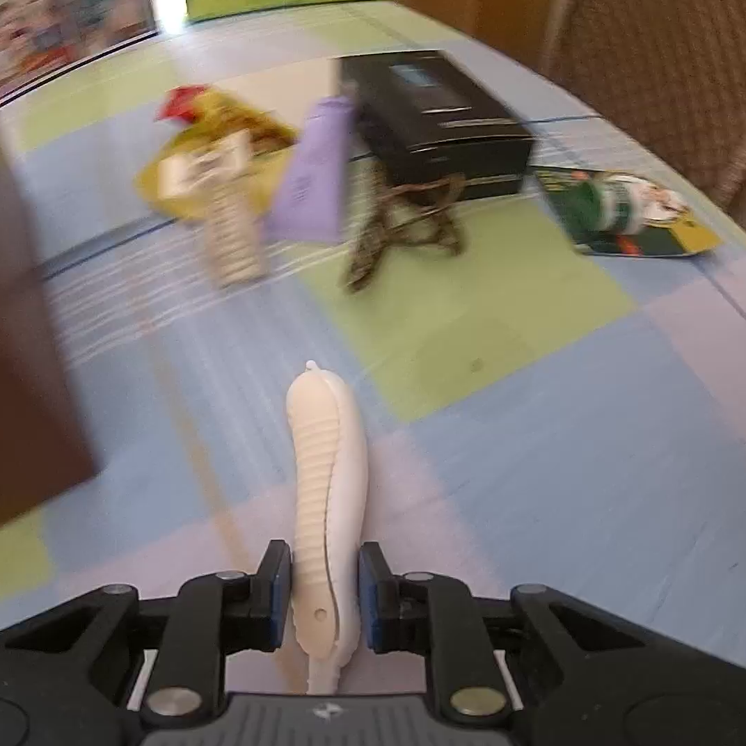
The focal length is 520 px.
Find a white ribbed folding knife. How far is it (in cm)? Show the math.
Location: (326, 471)
Edges: (294, 528), (363, 526)
Size in the image = √((363 − 294)² + (528 − 526)²) = 69 px
Physical size ≈ 2.1 cm
Distance = focal length × physical size / size in the image = 520 × 2.1 / 69 = 15.8 cm
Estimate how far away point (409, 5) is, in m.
0.613
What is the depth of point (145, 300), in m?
0.236
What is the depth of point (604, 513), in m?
0.176
